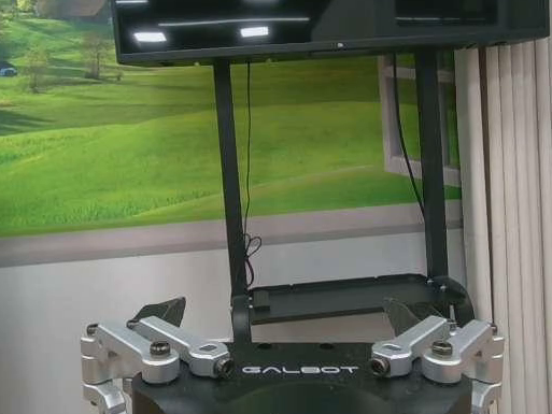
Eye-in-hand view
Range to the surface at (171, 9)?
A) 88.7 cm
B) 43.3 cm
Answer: A)
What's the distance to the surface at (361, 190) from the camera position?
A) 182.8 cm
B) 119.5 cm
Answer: B)
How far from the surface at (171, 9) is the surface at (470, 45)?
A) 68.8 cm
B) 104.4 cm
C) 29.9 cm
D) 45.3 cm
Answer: A)
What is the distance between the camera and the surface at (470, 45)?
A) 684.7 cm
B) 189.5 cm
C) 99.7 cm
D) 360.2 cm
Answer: C)
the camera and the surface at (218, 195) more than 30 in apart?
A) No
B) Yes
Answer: B)
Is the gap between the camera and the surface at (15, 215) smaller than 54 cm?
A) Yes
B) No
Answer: B)
